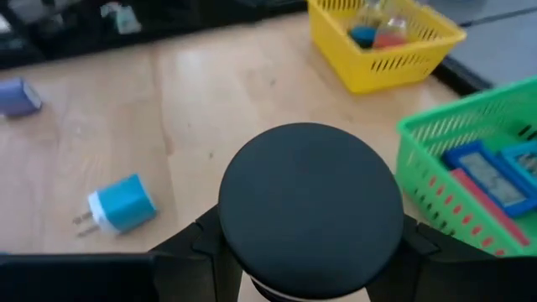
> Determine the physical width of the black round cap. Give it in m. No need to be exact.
0.04 m
